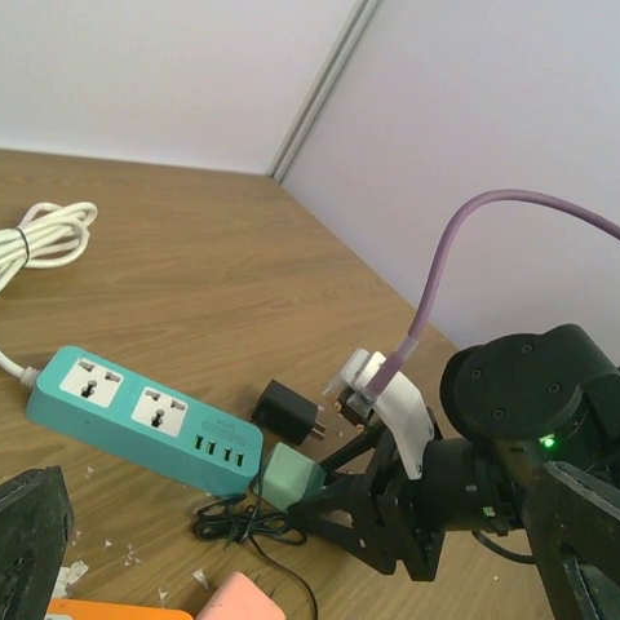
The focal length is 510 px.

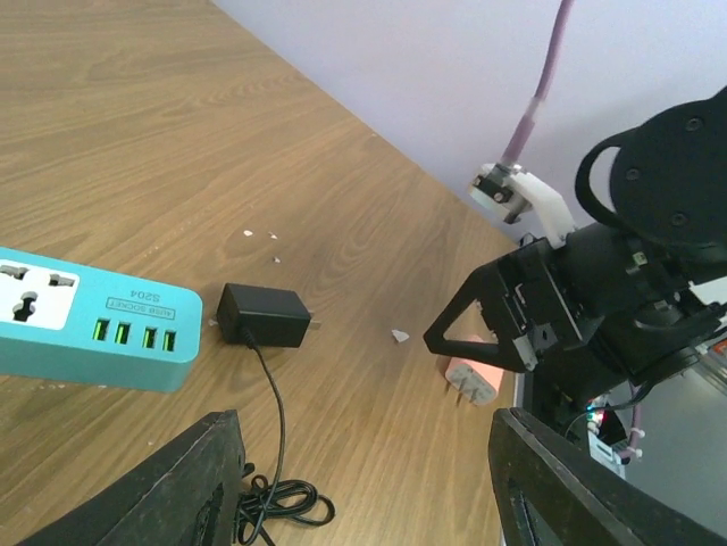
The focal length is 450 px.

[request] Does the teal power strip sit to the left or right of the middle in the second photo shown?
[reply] left
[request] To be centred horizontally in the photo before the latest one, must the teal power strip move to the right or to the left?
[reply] right
